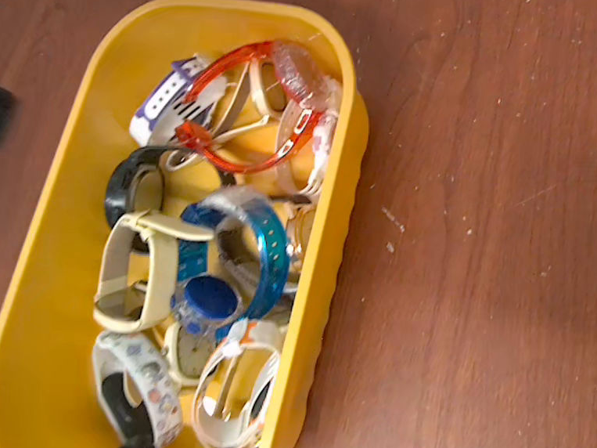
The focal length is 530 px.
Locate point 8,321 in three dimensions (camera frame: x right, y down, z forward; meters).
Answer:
(-0.144, 0.045, 0.326)

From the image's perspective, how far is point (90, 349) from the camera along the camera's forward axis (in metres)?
0.357

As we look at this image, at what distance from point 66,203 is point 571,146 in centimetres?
28.7

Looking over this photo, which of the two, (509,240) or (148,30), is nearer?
(509,240)

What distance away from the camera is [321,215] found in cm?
25.3

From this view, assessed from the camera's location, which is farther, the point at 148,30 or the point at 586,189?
the point at 148,30

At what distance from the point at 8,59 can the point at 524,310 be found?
0.404 m

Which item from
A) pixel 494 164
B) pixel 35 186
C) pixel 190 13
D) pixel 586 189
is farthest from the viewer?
pixel 35 186

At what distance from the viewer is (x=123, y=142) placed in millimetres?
355

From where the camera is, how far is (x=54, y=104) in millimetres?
417

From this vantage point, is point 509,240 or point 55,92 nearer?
point 509,240

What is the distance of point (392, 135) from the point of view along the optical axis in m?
0.312

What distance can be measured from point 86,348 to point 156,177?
100mm

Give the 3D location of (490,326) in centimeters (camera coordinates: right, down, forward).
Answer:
(10.3, 5.1, 27.3)

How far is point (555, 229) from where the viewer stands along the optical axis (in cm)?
26.5

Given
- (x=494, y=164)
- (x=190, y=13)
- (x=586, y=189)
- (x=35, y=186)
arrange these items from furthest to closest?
(x=35, y=186), (x=190, y=13), (x=494, y=164), (x=586, y=189)

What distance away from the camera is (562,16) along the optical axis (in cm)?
28.0

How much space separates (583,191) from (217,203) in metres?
0.197

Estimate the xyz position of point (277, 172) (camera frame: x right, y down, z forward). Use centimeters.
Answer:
(-1.0, -2.9, 32.1)

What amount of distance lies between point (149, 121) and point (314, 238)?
13.9cm

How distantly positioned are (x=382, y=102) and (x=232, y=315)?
142 millimetres

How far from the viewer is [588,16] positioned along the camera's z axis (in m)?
0.274

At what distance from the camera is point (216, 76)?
1.082 feet
